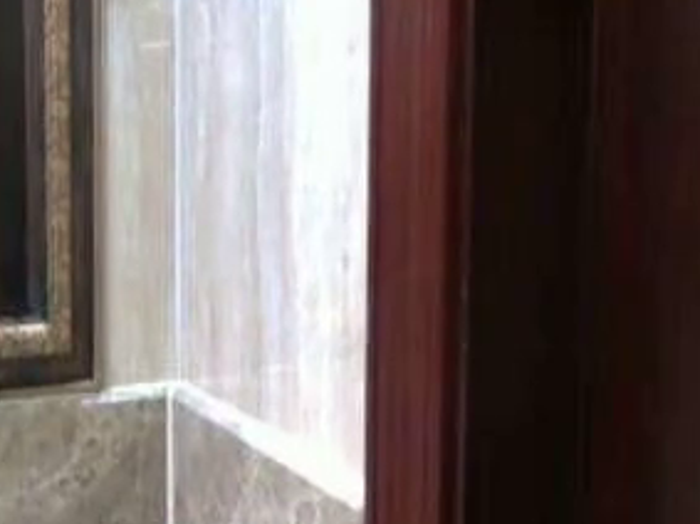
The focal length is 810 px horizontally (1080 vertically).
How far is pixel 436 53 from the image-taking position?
18.16 inches

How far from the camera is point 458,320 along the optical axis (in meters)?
0.458

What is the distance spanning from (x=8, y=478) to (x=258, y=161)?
0.326m

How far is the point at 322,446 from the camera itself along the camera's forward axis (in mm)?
588

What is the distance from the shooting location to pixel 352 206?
1.839 ft

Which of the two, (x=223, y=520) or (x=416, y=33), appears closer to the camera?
(x=416, y=33)

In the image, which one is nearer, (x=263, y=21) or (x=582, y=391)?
(x=582, y=391)

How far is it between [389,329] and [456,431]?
2.48 inches

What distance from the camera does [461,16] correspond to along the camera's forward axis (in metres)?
0.457

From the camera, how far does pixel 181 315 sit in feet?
2.695

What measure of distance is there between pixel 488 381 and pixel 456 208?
0.253ft

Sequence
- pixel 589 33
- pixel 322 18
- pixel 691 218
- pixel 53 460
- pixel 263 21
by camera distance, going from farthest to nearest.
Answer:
pixel 53 460 → pixel 263 21 → pixel 322 18 → pixel 589 33 → pixel 691 218

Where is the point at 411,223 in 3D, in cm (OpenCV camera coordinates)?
(3.7, -1.6, 47.5)

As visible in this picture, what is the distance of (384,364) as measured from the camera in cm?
49.0

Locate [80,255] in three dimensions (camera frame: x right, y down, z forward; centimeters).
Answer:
(-25.5, -0.3, 77.5)

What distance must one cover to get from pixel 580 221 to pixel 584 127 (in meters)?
0.043

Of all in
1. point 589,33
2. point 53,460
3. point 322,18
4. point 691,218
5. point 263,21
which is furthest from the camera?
point 53,460

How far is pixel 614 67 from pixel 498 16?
79 mm

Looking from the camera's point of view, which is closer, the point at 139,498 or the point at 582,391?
the point at 582,391

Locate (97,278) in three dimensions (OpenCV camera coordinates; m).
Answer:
(-0.246, 0.013, 0.800)

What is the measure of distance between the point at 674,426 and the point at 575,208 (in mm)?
114

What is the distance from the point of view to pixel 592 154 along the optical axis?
1.621ft

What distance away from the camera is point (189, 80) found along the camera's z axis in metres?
0.809
